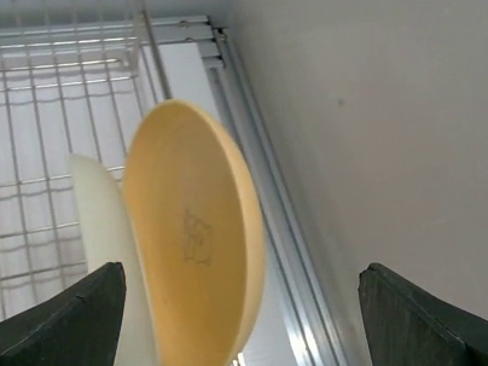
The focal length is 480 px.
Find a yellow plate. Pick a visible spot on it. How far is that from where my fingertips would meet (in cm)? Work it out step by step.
Where the fingertips would meet: at (242, 274), depth ≈ 14.9 cm
Yellow plate: at (190, 193), depth ≈ 32.8 cm
Ahead = object depth - fingertip depth = 32.8 - 14.9 = 17.9 cm
Right of the fingertips ≈ -3.9 cm
Down from the fingertips ≈ -2.9 cm
Straight-line distance = √(ahead² + right² + down²) = √(17.9² + (-3.9)² + (-2.9)²) = 18.5 cm
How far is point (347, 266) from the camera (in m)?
0.469
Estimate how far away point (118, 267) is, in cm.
14.3
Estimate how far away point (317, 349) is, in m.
0.490
